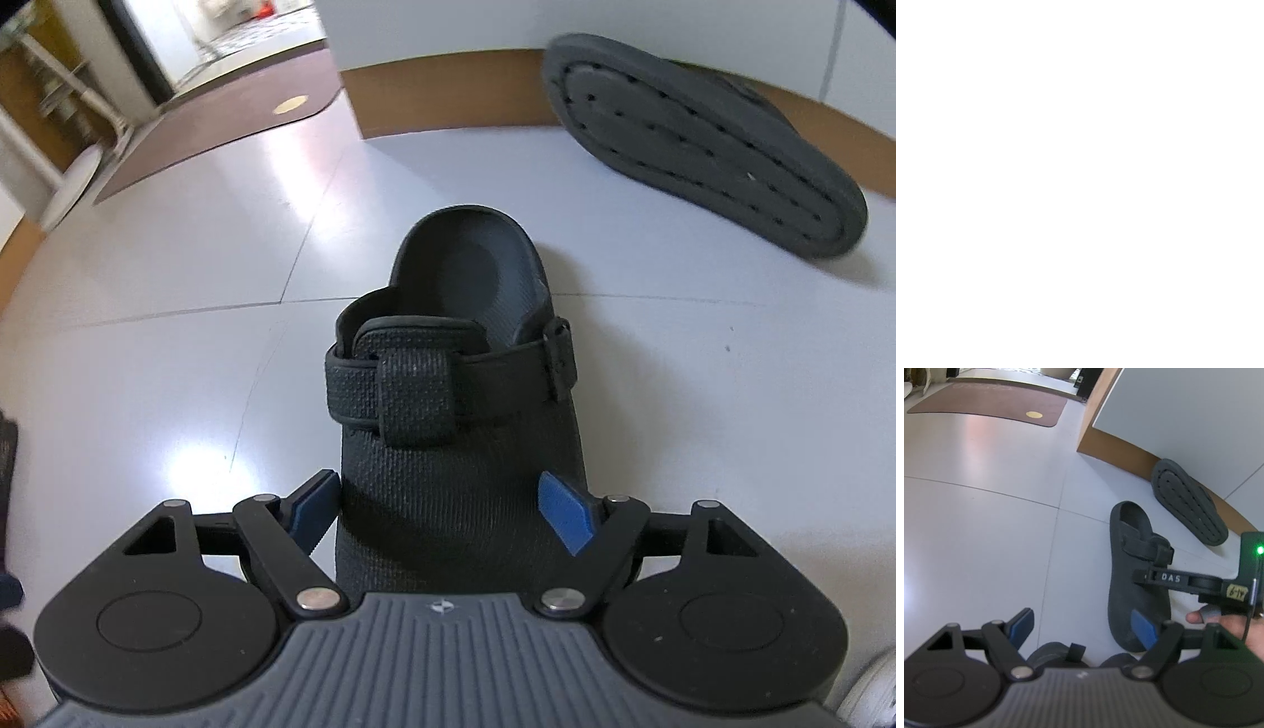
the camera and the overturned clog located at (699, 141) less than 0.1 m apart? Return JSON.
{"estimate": false}
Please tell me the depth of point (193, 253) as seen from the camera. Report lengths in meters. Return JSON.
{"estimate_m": 0.367}
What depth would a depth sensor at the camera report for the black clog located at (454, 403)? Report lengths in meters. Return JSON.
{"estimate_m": 0.130}
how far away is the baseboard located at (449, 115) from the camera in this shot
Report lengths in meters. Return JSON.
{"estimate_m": 0.355}
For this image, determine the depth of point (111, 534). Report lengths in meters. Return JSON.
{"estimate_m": 0.240}
